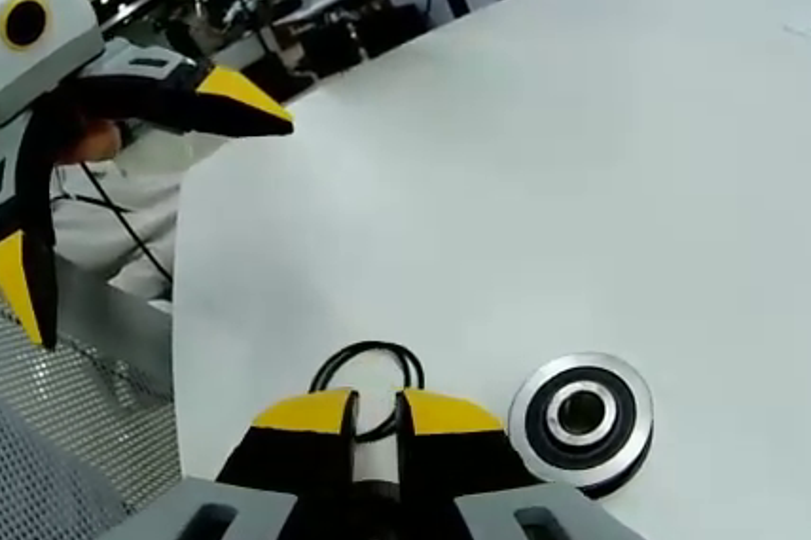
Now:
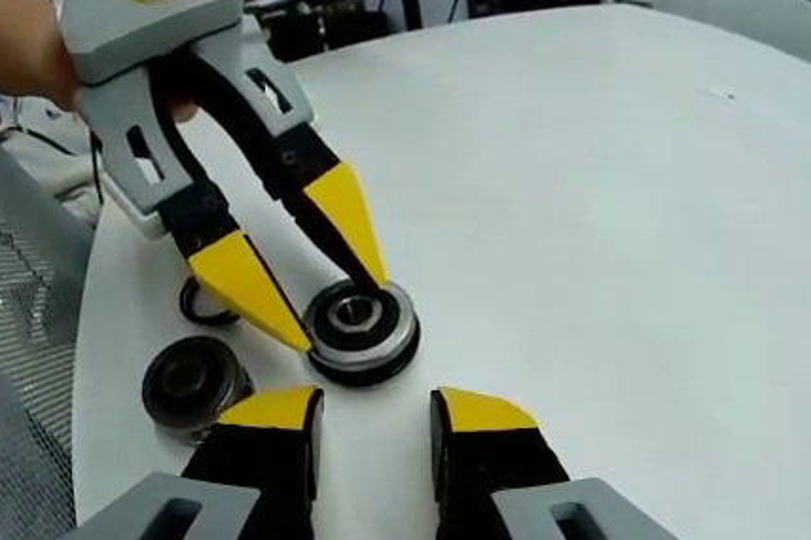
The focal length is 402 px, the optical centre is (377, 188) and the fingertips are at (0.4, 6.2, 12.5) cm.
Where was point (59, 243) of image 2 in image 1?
[130, 338]
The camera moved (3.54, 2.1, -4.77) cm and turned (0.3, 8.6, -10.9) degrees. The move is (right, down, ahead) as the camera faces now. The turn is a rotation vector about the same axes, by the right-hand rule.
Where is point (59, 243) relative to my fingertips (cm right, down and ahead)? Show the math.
Match in image 1: (130, 338)
Lens distortion: too large to triangulate
Depth by eye ≈ 22.8 cm
Right of the camera ≈ -23.6 cm
Down from the camera ≈ 4.1 cm
Offset = (right, down, depth) − fingertips = (-23.6, 4.1, 22.8) − (0.4, 6.2, 12.5) = (-24.0, -2.1, 10.3) cm
Between the fingers? no
